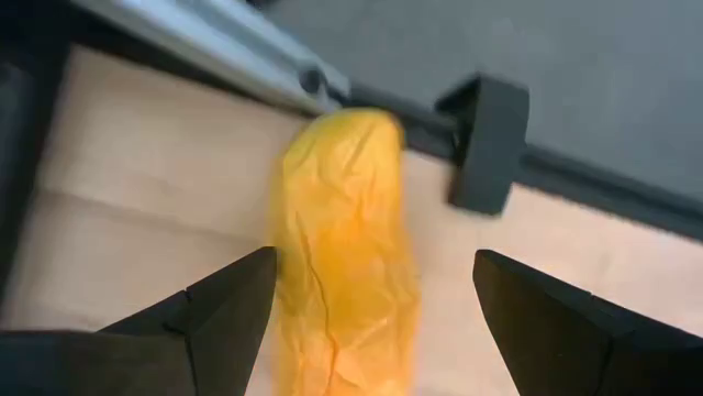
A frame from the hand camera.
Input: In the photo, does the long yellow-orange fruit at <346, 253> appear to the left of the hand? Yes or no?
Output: Yes.
